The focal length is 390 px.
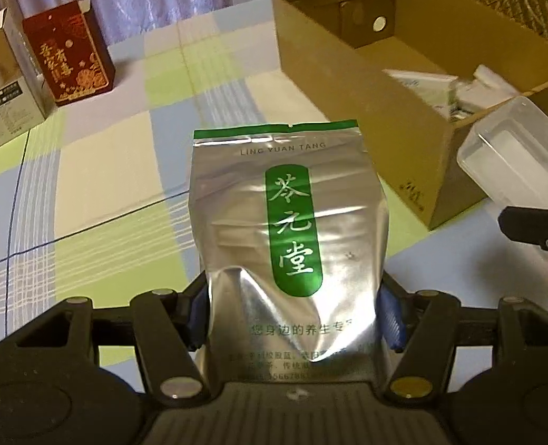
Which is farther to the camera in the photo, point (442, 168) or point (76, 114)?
point (76, 114)

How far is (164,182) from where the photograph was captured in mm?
446

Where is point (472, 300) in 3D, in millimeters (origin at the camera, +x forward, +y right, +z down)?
(312, 173, 73)

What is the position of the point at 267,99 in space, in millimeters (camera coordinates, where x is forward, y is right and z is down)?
(515, -10, -165)

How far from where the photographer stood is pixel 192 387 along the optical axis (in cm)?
6.5

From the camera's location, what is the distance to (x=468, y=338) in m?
0.09

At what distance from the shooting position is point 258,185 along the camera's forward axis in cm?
16.0

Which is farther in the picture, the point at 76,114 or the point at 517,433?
the point at 76,114

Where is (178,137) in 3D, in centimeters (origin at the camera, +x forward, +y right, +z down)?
(49.0, -12.4, -10.7)

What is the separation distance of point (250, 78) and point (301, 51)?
0.12 meters

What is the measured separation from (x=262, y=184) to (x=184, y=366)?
100 millimetres

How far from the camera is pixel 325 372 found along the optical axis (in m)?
0.13

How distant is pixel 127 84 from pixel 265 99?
247 mm

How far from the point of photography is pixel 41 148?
518mm

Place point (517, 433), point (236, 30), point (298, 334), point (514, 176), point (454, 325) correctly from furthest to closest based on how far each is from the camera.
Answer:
point (236, 30) → point (514, 176) → point (298, 334) → point (454, 325) → point (517, 433)

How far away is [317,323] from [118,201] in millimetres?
367

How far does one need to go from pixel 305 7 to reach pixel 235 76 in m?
0.15

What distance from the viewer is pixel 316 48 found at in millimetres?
406

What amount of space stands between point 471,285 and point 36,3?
5.339 ft

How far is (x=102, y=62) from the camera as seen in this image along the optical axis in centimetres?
54.3

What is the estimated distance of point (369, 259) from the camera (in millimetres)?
141

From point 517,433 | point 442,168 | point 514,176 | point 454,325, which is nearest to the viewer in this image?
point 517,433

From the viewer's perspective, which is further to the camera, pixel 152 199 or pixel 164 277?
pixel 152 199
